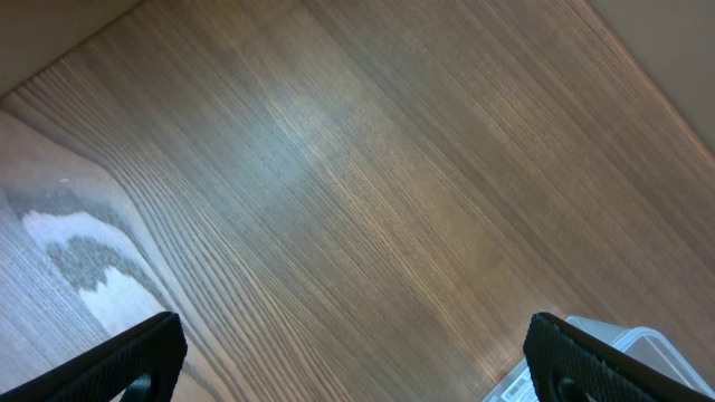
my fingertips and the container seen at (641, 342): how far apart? Something like 0.346 m.
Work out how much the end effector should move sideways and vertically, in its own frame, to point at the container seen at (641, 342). Go 0.250 m right and 0.178 m down.
